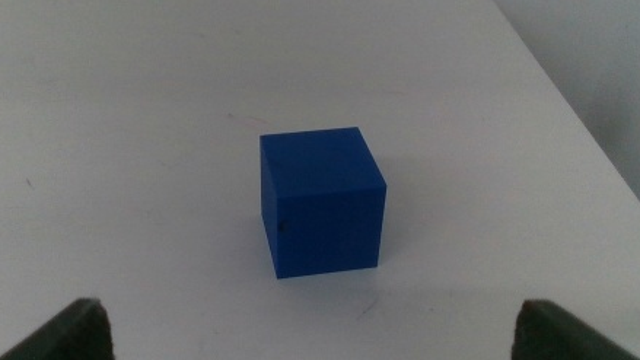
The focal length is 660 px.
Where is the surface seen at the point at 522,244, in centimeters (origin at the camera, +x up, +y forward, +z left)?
(-3.2, 34.0, -10.1)

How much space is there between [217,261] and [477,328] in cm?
12.3

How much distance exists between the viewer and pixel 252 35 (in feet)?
1.768

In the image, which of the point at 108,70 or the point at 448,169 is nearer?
the point at 448,169

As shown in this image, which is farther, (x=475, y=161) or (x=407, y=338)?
(x=475, y=161)

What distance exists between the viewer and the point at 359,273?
0.319m

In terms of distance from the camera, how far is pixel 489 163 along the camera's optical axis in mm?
399

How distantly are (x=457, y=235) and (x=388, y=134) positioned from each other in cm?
10.0

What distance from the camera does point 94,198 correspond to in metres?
0.355

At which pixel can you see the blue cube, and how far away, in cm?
[320,201], 28.8 cm

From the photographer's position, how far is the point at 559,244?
341 mm

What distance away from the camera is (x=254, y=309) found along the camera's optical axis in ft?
0.973

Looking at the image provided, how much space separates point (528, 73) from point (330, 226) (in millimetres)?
267

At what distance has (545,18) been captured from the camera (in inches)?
25.64

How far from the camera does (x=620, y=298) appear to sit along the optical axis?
1.021ft

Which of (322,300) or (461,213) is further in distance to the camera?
(461,213)

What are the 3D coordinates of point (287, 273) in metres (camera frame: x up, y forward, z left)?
(-0.044, 0.312, 0.015)

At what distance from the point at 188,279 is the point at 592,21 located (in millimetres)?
513
